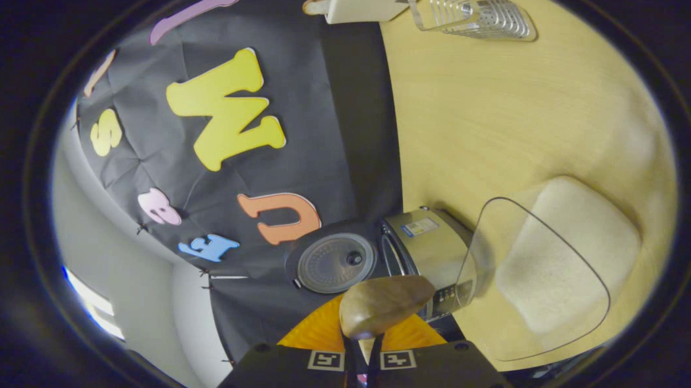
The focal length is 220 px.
Prompt: What's the range from the camera to the spot at (183, 236)? Tell me briefly.
Response: Somewhere near 720 mm.

Prompt: If you measured straight from the spot at (183, 236) to the spot at (357, 311) with a ruler, what would you get? Tell me briefly.
Response: Looks like 963 mm.

Prompt: Which is at a greater distance from the camera, the spot at (357, 311) or the spot at (389, 175)? Answer in a sentence.
Response: That would be the spot at (389, 175).

